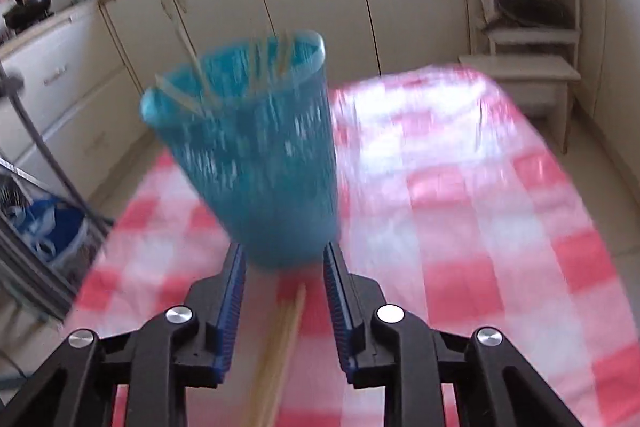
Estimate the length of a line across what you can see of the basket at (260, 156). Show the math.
True size ~ 18.9 cm
Edges: (227, 47), (262, 266)
Size in the image = sqrt((262 - 227)**2 + (266 - 47)**2) = 222 px
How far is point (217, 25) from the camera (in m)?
1.221
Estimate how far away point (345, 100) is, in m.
0.460
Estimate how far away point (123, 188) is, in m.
1.307
